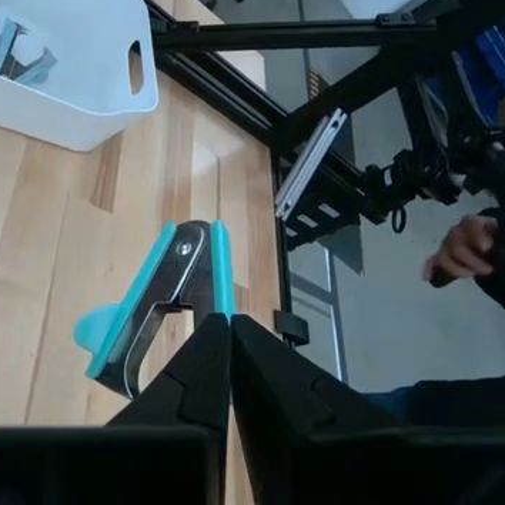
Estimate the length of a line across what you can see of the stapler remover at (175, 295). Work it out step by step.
Physical span ≈ 5.6 cm
Endpoints: (98, 382), (228, 238)
Span in the image = √((228 - 98)² + (382 - 238)²) = 194 px
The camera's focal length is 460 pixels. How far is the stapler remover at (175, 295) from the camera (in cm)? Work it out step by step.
Distance = focal length · physical span / span in the image = 460 · 5.6 / 194 = 13.3 cm
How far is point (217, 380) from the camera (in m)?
0.072
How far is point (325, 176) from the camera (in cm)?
69.6
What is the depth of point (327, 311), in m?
2.285
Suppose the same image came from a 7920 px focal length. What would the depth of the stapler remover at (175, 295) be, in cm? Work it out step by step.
Distance = focal length · physical span / span in the image = 7920 · 5.6 / 194 = 228.6 cm
